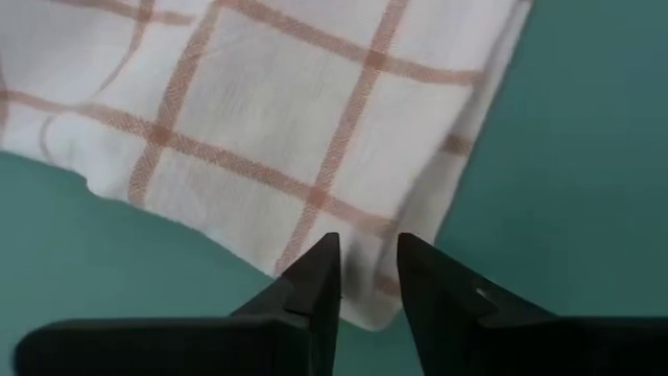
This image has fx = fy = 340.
Can you tell how far the spot at 464,232 is from the camera in m? No need to be exact. Just the number.
Answer: 0.13
Estimate the distance that separates the spot at 18,216 and the spot at 319,136. (Unit: m) No need to be exact. Just the number.
Answer: 0.17
how far apart the spot at 279,309 and the spot at 478,235
(Unit: m) No need to be exact. Just the number.
Answer: 0.09
Depth to the spot at 319,136, please. (Unit: m) No need to be exact. Just the number.
Answer: 0.13
Camera-to-spot at 279,309 range in m? No need to be exact. Just the number.
Answer: 0.06
How much more depth does the spot at 18,216 have than the spot at 509,273 in m? No need to be exact. Just the number.
Answer: 0.05
At what distance from the camera does the spot at 478,235 appear in m? No need to be exact. Just the number.
Answer: 0.12
